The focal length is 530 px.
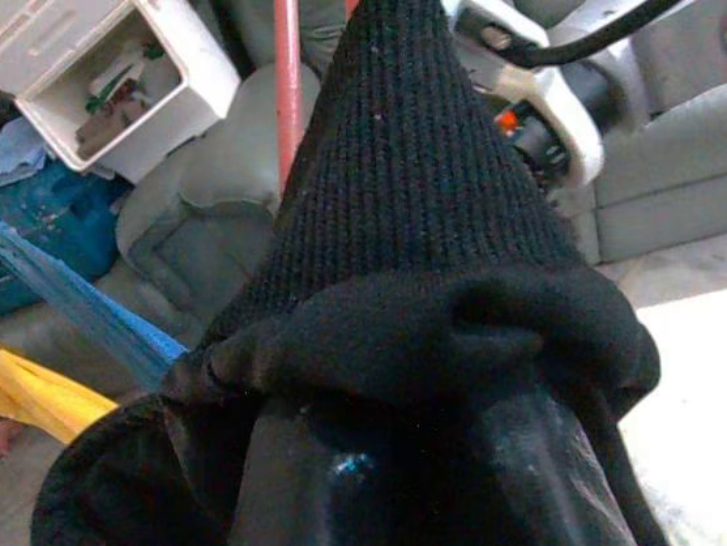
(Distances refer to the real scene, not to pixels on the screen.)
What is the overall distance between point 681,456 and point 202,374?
3.261 ft

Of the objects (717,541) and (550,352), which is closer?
(550,352)

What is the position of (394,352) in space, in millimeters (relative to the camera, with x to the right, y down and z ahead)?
(3, 8, 56)

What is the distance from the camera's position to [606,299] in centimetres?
6.5

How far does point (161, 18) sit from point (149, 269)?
0.51 meters

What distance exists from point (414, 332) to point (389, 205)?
0.72 inches

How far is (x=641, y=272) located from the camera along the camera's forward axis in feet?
3.52

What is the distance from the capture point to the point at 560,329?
6.1 centimetres

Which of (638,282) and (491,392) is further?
(638,282)

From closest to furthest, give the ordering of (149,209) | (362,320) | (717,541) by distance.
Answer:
(362,320)
(717,541)
(149,209)

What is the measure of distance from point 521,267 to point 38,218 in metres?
1.24

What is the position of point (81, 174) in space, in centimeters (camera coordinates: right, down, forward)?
(-61.6, -21.5, 114.3)

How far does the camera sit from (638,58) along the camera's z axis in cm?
23.4

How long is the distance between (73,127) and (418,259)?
1.31m

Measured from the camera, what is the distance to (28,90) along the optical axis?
3.547 feet

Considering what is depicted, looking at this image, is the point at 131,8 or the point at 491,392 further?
the point at 131,8

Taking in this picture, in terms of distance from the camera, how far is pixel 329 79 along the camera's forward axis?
0.08 m

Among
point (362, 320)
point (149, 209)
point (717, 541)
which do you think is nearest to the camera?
point (362, 320)

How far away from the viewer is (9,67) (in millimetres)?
1039

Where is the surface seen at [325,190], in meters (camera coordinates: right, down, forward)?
(-0.005, -0.011, 0.073)

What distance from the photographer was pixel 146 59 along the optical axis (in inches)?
46.88

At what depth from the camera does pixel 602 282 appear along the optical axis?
66mm

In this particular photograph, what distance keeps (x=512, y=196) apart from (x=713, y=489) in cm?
97.4
